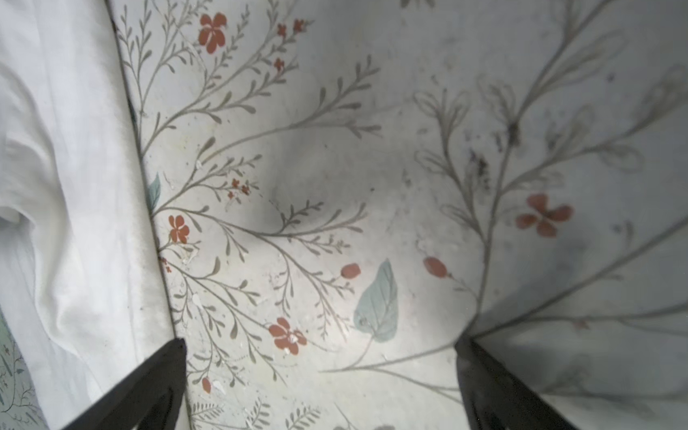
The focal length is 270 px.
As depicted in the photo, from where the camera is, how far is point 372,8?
0.262 ft

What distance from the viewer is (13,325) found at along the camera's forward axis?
268 millimetres

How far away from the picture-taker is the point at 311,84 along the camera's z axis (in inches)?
3.63

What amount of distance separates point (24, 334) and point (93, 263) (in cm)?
19.7

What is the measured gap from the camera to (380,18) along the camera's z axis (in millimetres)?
80

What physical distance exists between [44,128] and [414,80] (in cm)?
22.2

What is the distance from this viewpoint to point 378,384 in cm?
11.8

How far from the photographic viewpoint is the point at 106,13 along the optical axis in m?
0.114

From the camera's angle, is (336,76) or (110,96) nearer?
(336,76)

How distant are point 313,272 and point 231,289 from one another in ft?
0.163

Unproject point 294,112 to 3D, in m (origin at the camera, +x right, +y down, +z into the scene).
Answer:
(-0.019, -0.035, 0.097)

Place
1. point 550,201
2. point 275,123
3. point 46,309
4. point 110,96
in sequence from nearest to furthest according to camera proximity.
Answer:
point 550,201 → point 275,123 → point 110,96 → point 46,309

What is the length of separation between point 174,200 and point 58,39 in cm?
10.1

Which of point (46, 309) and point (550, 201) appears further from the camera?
point (46, 309)

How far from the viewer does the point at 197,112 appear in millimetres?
112

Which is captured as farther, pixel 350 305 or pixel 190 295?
pixel 190 295

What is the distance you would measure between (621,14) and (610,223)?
0.046 m

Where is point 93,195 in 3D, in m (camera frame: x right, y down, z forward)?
(-0.151, -0.011, 0.151)

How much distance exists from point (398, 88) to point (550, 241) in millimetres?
60

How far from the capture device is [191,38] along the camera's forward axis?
0.103 meters

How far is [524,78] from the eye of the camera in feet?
0.241

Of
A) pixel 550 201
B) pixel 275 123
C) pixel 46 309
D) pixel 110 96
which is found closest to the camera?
pixel 550 201

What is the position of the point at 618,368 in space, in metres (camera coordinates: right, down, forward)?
(0.077, 0.040, 0.086)
